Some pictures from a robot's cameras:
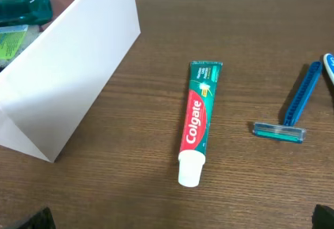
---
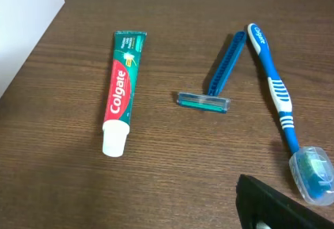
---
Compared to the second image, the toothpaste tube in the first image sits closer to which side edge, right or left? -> right
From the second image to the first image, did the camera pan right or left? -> left
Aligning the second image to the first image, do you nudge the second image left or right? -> right
